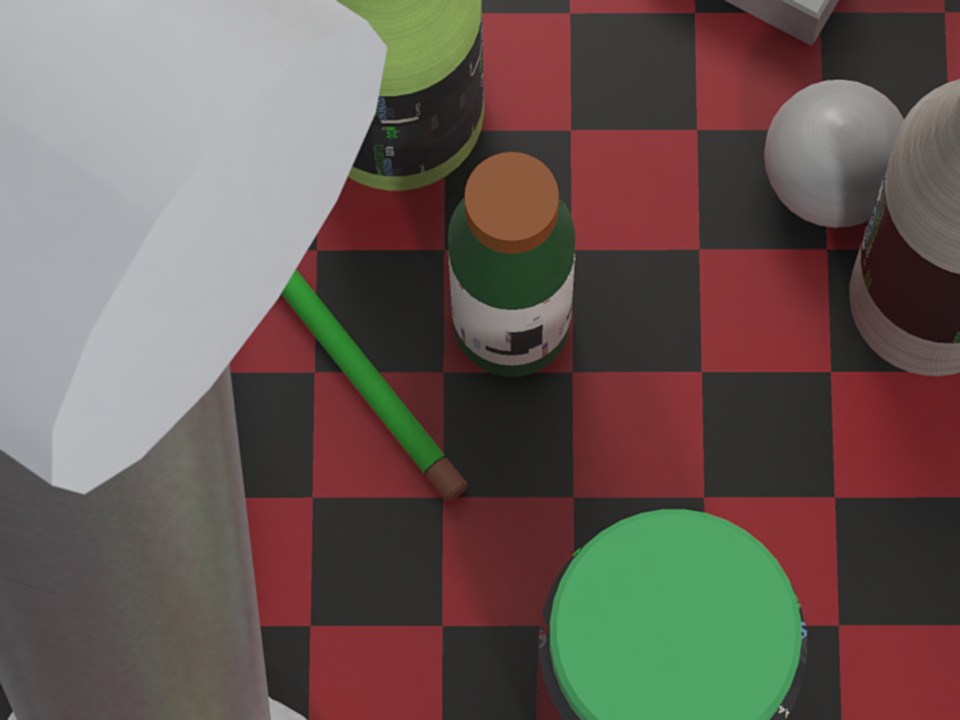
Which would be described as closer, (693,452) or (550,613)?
(550,613)

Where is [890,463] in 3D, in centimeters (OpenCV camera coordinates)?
(14.5, 3.7, 113.4)

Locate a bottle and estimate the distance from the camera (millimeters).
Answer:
[511, 266], 1040 millimeters

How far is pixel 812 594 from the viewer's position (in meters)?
1.121

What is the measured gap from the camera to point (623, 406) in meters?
1.141

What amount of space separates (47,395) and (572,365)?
0.699 m

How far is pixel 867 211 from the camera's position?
112.7cm

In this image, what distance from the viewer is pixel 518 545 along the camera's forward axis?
3.696 ft

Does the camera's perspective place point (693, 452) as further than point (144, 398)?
Yes

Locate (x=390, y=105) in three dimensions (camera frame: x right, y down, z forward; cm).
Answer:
(-3.0, -8.6, 108.3)

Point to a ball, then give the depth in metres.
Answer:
[831,151], 1.114 metres

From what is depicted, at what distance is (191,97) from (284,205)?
51 millimetres

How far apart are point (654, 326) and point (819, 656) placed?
0.435ft

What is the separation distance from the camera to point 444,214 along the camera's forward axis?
3.813 ft

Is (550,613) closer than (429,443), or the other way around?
(550,613)

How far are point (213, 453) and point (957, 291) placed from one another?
0.486 meters

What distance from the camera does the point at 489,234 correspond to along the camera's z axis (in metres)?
1.019

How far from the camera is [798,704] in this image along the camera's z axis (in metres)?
1.110

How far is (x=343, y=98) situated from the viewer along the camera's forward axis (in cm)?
48.7
